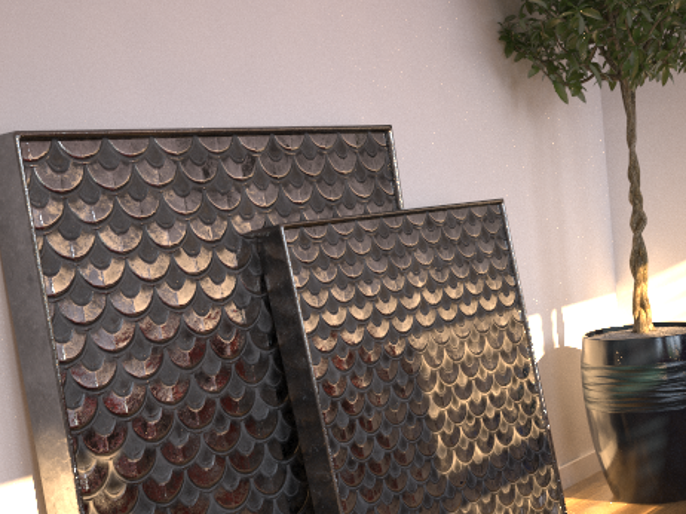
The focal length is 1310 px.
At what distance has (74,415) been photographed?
2.63 metres

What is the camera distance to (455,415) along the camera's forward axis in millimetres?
3497

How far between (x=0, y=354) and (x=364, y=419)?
0.92 meters

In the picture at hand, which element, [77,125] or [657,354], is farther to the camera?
[657,354]

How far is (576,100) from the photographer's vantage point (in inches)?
183

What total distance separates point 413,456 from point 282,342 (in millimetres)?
494

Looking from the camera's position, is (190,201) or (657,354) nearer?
(190,201)

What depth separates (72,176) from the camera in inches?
106

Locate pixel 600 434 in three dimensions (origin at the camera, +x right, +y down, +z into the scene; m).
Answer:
(0.82, 0.57, 4.12)

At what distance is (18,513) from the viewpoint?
8.69ft

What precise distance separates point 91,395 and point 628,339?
1925 mm

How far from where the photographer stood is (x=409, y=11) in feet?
12.6

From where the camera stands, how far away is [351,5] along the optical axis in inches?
143

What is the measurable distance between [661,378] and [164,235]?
5.88ft

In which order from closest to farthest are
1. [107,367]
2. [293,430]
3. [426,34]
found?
1. [107,367]
2. [293,430]
3. [426,34]

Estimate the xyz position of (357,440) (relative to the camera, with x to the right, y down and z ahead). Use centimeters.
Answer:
(3, 44, 315)

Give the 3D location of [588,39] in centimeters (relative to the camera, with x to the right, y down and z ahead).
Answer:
(74, -66, 397)

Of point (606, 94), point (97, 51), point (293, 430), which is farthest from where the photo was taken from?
point (606, 94)

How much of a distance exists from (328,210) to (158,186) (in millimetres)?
580

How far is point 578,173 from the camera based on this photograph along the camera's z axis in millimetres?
4643

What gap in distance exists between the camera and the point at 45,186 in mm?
2648

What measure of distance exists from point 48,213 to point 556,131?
2.31 meters
